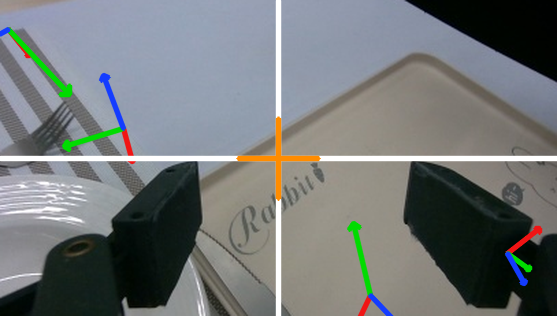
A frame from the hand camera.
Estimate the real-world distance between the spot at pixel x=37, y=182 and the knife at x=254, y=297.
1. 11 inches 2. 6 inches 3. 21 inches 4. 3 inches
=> 2.
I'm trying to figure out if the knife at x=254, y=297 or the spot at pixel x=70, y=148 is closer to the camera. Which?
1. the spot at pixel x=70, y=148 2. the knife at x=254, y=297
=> 2.
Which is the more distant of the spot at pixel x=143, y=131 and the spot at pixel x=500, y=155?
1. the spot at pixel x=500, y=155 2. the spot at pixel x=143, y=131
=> 1.
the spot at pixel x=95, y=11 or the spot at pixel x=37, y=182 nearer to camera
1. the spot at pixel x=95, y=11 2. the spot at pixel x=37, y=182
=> 2.
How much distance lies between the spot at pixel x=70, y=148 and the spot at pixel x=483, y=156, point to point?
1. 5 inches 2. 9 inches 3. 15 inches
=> 3.
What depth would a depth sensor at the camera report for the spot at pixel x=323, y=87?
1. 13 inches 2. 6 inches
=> 1.
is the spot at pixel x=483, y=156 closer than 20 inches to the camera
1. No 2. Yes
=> 2.
